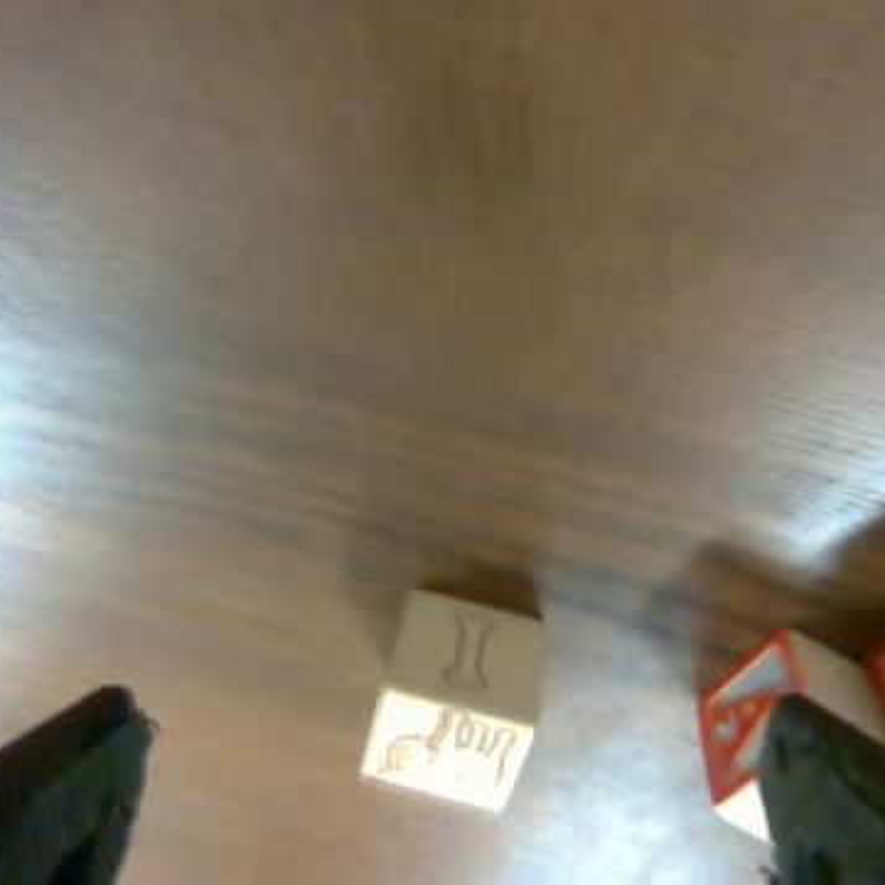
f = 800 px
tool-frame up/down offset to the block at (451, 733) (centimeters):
down by 4.4
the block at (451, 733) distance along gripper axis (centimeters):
4.5
